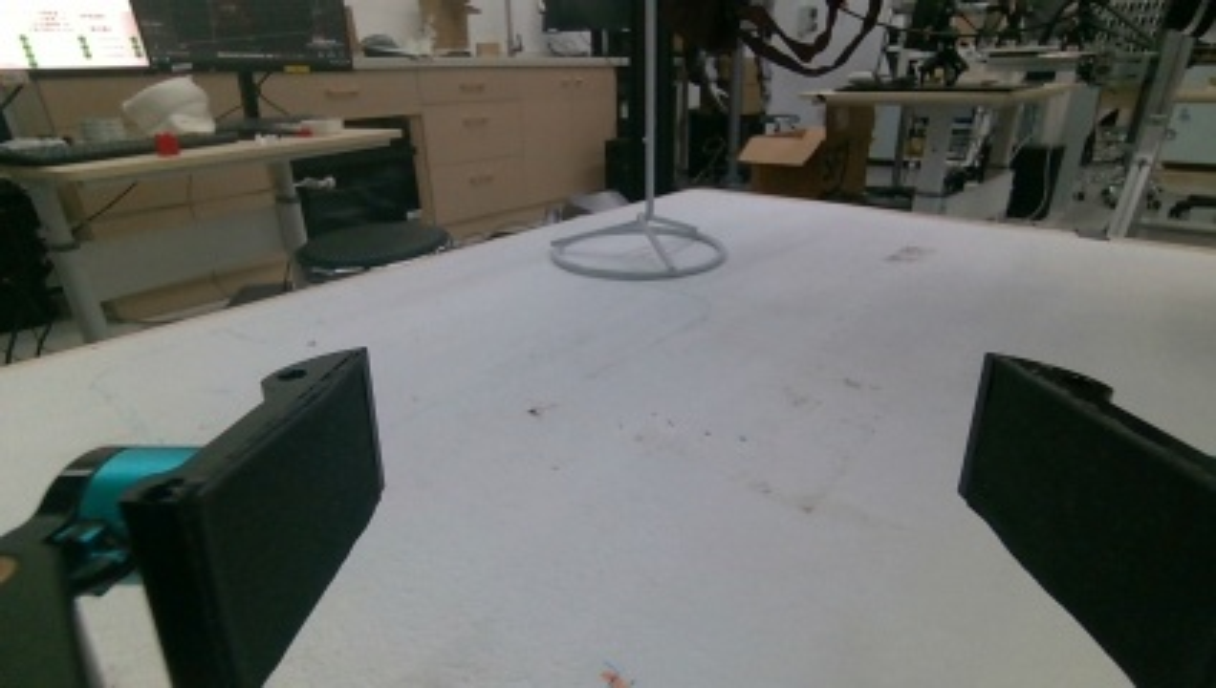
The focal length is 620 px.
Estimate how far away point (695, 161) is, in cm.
375.6
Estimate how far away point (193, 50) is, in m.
1.54
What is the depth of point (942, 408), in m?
0.26
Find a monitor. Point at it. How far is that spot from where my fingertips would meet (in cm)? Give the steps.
Where the fingertips would meet: at (665, 378), depth: about 11.2 cm
Monitor: at (205, 35), depth: about 154.8 cm
Forward = object depth - fingertip depth = 154.8 - 11.2 = 143.6 cm
Right of the fingertips: about -101.9 cm
Down from the fingertips: about -77.5 cm
Straight-line distance = sqrt(forward^2 + right^2 + down^2) = sqrt(143.6^2 + (-101.9)^2 + (-77.5)^2) = 192.4 cm
